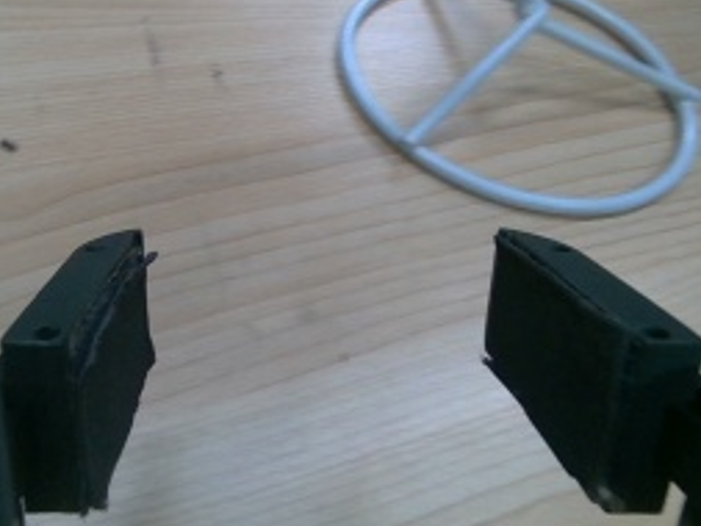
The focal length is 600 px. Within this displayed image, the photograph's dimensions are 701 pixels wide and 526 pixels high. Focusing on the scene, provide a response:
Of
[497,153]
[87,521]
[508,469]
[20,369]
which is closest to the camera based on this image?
[20,369]

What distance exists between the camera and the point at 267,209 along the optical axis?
179 millimetres

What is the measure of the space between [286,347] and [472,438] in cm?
5.0

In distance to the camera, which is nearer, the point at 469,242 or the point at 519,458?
the point at 519,458

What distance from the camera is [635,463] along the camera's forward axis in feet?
0.26

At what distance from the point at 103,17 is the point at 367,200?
124mm

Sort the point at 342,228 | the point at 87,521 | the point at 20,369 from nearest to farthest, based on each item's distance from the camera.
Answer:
the point at 20,369, the point at 87,521, the point at 342,228

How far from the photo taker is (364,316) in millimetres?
167

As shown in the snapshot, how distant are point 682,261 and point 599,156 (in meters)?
0.04

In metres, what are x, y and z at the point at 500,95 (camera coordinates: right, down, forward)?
(0.055, -0.063, 0.233)

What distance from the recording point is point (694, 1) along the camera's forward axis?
0.995ft

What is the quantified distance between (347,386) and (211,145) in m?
0.09

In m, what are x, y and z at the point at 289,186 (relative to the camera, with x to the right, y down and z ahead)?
(-0.019, -0.024, 0.186)

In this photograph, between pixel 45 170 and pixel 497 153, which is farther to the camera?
pixel 497 153

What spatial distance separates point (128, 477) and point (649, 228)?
0.17m

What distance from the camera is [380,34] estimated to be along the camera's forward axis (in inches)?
9.42

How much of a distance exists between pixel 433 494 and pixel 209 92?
14.3cm

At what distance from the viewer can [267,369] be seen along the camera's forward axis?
0.15 meters

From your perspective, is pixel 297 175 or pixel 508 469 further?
pixel 297 175

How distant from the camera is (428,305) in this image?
17.3 cm

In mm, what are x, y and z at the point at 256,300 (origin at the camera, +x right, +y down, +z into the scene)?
(-26, 10, 161)

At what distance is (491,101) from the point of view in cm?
23.0

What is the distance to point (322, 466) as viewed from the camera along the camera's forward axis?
142mm
